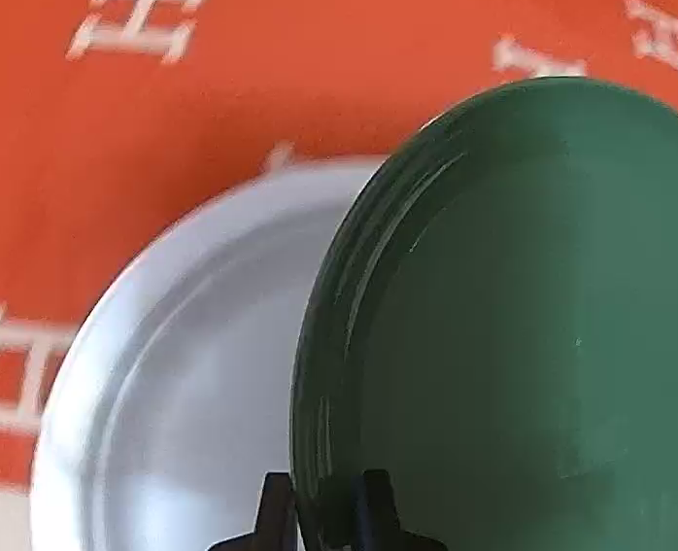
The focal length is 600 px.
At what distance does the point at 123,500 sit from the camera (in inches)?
6.35

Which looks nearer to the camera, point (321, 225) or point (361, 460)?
point (361, 460)

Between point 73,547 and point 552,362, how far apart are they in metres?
0.143

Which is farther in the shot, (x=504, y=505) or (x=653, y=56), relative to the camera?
(x=653, y=56)

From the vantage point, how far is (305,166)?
0.702 ft

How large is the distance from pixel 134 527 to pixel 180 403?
4.1 centimetres

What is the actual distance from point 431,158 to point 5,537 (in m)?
0.172

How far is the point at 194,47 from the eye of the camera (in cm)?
21.7

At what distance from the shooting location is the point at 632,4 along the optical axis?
287mm

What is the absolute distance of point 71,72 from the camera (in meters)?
0.203

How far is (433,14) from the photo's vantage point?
9.72 inches

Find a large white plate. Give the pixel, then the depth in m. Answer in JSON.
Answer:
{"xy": [174, 422], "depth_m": 0.175}

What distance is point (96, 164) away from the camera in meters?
0.197

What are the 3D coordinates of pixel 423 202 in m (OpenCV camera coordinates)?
(0.019, -0.017, 0.136)

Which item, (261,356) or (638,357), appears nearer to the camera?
(638,357)

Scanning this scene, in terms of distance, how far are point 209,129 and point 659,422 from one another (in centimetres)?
17.7

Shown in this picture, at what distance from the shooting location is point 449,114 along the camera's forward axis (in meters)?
0.134

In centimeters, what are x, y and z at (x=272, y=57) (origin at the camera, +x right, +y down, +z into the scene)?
(-2.5, -8.6, 22.3)
